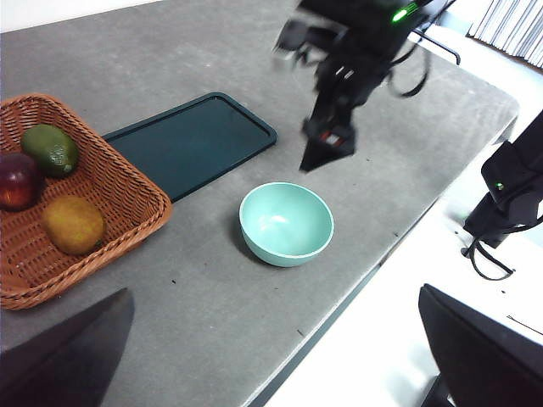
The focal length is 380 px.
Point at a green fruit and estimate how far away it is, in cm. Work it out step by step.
Position in the image: (52, 149)
Endpoints: (31, 127), (72, 171)
Span in the image = sqrt((72 - 31)^2 + (171 - 127)^2) = 60 px
Physical span ≈ 7.4 cm
Depth = focal length * physical span / span in the image = 380 * 7.4 / 60 = 46.9 cm
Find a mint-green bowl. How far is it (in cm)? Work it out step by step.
Position in the image: (285, 224)
Endpoints: (245, 242), (325, 202)
Span in the image = sqrt((325 - 245)^2 + (242 - 202)^2) = 89 px
Physical span ≈ 12.2 cm
Depth = focal length * physical span / span in the image = 380 * 12.2 / 89 = 52.1 cm
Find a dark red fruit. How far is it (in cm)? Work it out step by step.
Position in the image: (16, 181)
Endpoints: (22, 153), (22, 209)
Span in the image = 209 - 153 = 56 px
Physical span ≈ 6.7 cm
Depth = focal length * physical span / span in the image = 380 * 6.7 / 56 = 45.5 cm
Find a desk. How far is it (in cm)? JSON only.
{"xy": [213, 322], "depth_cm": 43.1}
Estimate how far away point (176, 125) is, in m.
0.64
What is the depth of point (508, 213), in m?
0.53
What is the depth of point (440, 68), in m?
0.96
